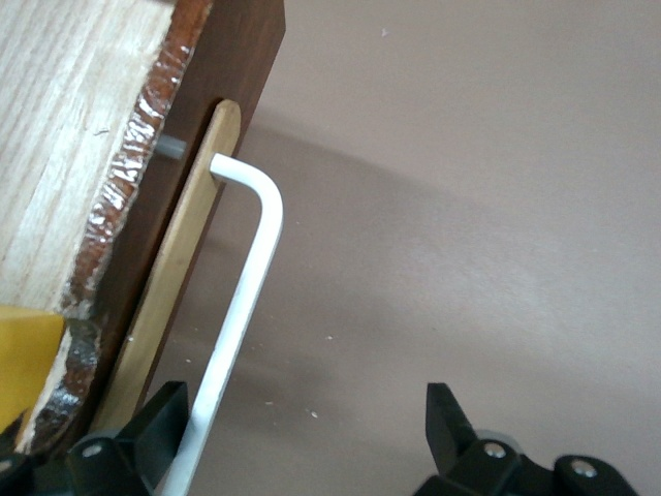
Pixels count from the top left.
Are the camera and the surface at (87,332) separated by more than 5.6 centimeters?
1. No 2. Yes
2.
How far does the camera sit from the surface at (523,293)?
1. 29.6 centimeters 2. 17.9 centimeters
1.
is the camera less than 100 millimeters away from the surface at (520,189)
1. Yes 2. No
2.
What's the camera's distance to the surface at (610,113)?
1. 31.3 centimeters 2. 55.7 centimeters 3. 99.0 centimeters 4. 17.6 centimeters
1.
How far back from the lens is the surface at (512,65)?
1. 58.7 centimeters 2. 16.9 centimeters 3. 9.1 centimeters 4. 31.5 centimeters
4.
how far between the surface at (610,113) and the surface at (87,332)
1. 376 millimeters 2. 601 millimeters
1.
